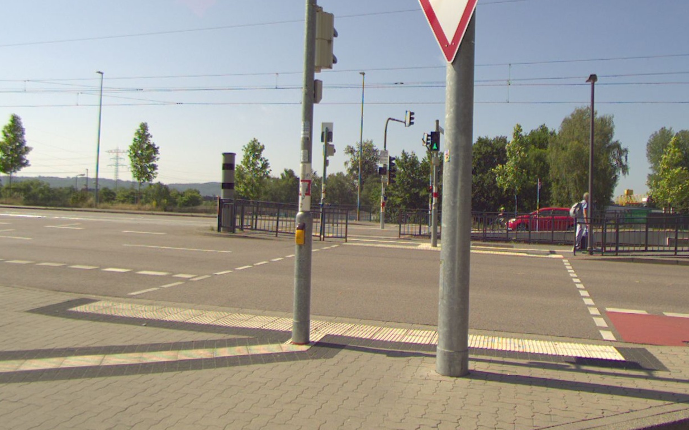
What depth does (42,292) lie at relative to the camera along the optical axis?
713 cm

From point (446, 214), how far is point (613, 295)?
5.34m

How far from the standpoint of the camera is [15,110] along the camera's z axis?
54387 millimetres

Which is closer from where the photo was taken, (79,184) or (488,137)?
(79,184)

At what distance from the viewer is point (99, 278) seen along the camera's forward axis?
8443mm

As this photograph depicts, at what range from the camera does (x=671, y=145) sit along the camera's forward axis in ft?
134

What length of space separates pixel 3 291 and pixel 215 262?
3807 millimetres

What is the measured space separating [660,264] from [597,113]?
203 feet

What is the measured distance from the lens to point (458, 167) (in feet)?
14.2

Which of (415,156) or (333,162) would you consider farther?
(415,156)

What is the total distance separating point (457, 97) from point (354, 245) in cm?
1027

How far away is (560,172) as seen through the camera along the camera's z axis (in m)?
66.3

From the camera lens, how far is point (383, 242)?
1542cm

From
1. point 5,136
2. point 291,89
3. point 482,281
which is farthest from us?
point 5,136

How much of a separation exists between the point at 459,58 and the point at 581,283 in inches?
247

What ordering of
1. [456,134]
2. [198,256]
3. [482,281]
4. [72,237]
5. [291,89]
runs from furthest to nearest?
1. [72,237]
2. [198,256]
3. [482,281]
4. [291,89]
5. [456,134]

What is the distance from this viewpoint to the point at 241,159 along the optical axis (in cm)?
4968

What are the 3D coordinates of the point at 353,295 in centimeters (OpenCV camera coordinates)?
(13, 106, 763)

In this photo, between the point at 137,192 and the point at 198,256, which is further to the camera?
the point at 137,192

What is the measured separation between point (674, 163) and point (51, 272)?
43.7 m

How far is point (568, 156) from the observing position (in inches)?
2605

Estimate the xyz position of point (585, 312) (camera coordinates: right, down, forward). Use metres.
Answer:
(3.13, 1.22, 6.99)

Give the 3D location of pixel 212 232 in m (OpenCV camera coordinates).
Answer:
(-3.91, 0.48, 16.71)
